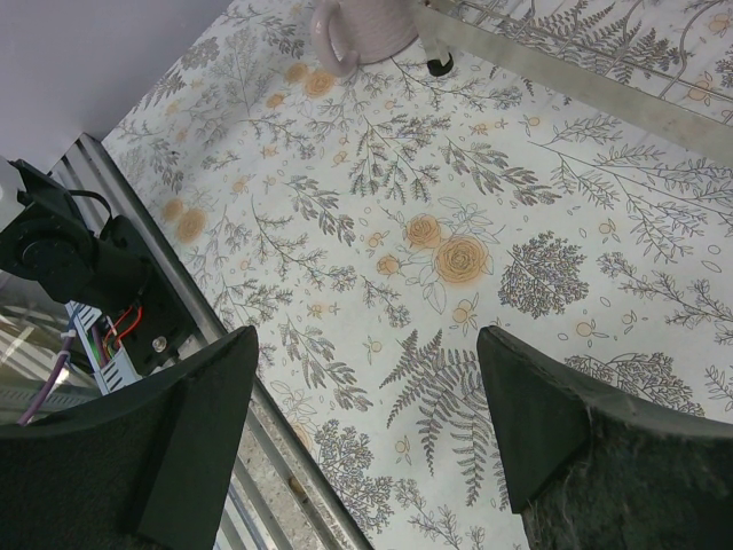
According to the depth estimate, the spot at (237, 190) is 45.8 centimeters from the camera.
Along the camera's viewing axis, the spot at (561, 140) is 33.8 centimeters out.
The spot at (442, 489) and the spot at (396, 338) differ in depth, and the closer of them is the spot at (442, 489).
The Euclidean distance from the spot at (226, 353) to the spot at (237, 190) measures 37.2 centimeters.
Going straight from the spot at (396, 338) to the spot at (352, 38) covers 28.5 centimeters.
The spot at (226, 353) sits 11.7 centimeters from the camera.
